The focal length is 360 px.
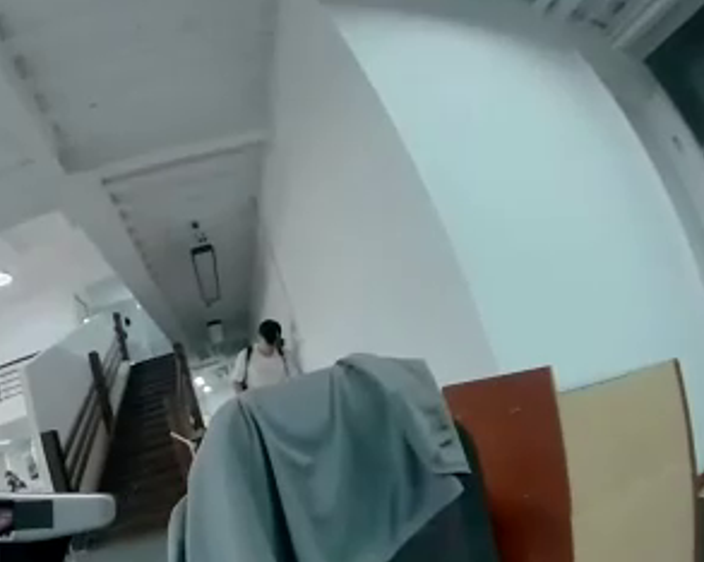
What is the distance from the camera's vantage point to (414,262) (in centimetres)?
120.5

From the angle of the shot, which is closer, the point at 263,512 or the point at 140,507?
the point at 263,512

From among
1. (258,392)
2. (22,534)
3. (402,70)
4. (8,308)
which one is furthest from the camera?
(8,308)

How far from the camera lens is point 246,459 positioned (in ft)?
1.476

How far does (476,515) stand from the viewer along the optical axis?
1.662 feet

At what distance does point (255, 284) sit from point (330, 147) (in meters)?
3.121

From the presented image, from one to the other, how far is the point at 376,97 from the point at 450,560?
125.3 cm

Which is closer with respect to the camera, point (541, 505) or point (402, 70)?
point (541, 505)

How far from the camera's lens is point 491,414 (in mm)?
912

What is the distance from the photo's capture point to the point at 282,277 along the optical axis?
9.755ft

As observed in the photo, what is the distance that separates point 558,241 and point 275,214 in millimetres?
2020

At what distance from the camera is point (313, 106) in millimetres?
1652

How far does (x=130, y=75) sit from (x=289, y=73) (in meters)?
0.811

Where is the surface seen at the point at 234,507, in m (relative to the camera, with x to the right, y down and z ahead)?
(-0.148, 0.291, 0.388)

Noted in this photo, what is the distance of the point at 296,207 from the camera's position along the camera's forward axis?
222.5cm

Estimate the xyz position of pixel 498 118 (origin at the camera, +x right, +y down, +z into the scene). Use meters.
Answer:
(0.524, -0.589, 1.318)

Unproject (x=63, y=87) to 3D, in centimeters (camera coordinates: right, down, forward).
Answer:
(-136.2, -109.9, 149.0)

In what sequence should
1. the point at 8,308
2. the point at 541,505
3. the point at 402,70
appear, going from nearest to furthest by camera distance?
the point at 541,505
the point at 402,70
the point at 8,308

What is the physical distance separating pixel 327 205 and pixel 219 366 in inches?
226.99

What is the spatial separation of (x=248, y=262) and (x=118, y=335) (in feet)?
16.369

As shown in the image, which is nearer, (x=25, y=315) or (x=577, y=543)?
(x=577, y=543)

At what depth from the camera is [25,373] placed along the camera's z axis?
9.079ft

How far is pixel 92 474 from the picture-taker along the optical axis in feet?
10.799
